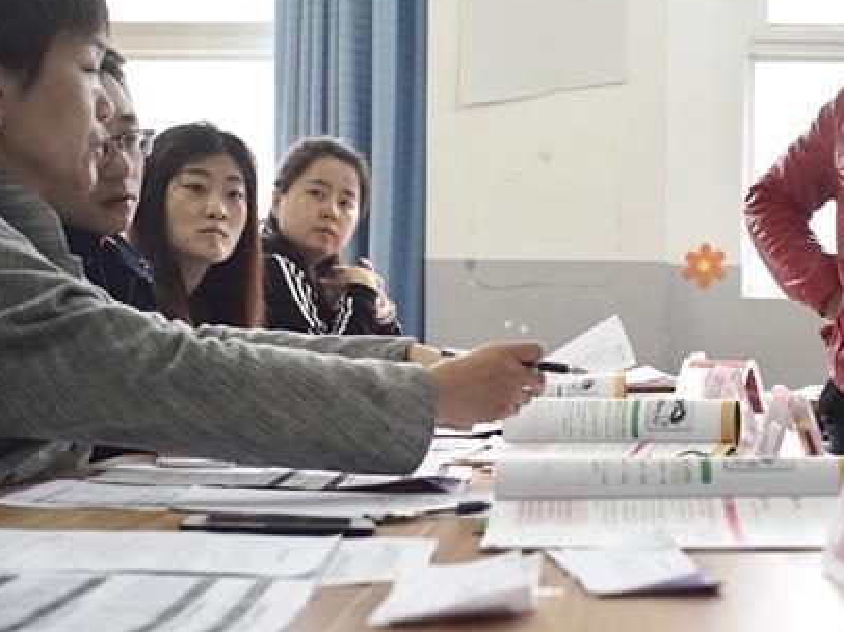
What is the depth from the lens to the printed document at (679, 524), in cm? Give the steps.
Edges: (484, 526), (832, 524)
Physical span parallel to the image plane ≈ 27.6 cm
Apparent span = √((832 - 484)² + (526 - 524)²) = 348 px
Focal length ≈ 1340 px
Distance = focal length · physical span / apparent span = 1340 · 27.6 / 348 = 106.3 cm
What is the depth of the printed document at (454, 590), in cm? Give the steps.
Edges: (371, 613), (537, 600)
Physical span parallel to the image plane ≈ 9.8 cm
Apparent span = √((537 - 371)² + (613 - 600)²) = 167 px
Distance = focal length · physical span / apparent span = 1340 · 9.8 / 167 = 78.6 cm
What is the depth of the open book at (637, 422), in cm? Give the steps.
Edges: (506, 419), (742, 419)
Physical span parallel to the image plane ≈ 28.7 cm
Apparent span = 742 - 506 = 236 px
Distance = focal length · physical span / apparent span = 1340 · 28.7 / 236 = 163.0 cm
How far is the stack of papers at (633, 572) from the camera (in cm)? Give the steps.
Edges: (547, 550), (719, 585)
Physical span parallel to the image plane ≈ 11.5 cm
Apparent span = √((719 - 547)² + (585 - 550)²) = 176 px
Distance = focal length · physical span / apparent span = 1340 · 11.5 / 176 = 87.6 cm
